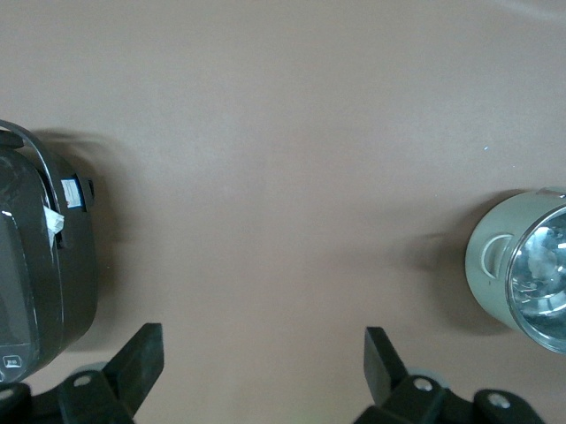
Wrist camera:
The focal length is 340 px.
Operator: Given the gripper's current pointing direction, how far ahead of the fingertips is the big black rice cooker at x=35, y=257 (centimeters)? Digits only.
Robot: 29.4
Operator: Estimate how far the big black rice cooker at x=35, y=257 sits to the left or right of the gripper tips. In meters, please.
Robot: left: 0.329
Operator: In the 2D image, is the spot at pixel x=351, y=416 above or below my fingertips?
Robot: below
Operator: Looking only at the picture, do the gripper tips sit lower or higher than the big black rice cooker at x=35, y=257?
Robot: lower
